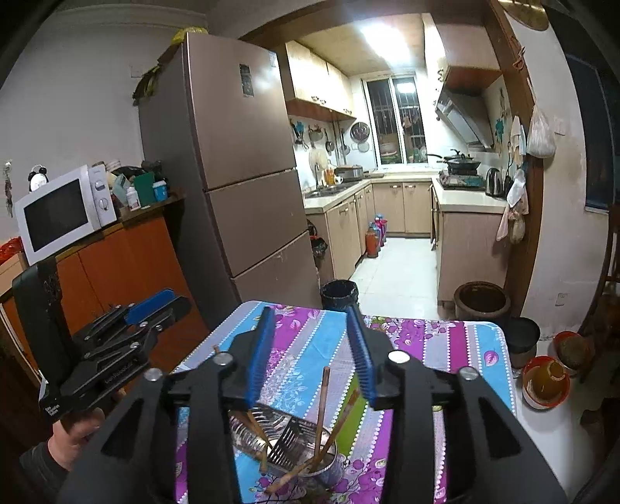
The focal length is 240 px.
Depth difference? pixel (268,161) vs. pixel (188,382). [centimetres] Tell me briefly.
by 93.9 cm
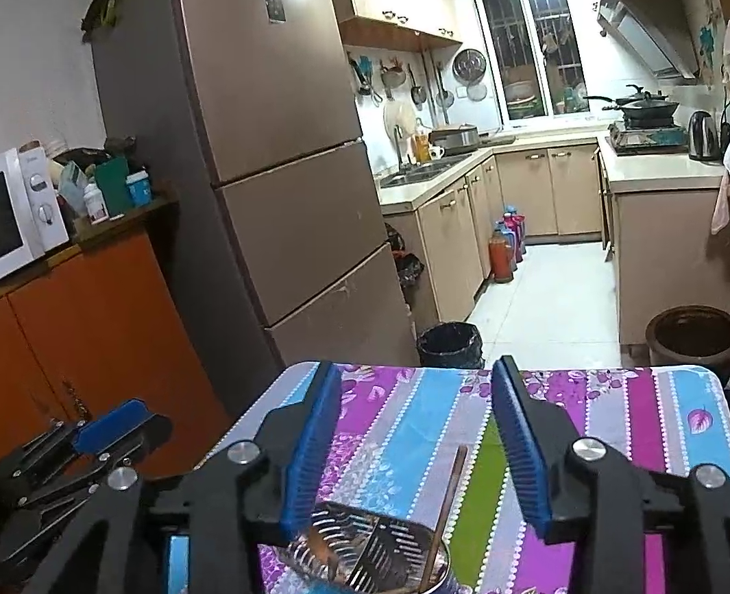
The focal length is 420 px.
Depth difference? pixel (565,51) vs. pixel (633,7). [centimetres] Tell me briefly.
by 135.1 cm
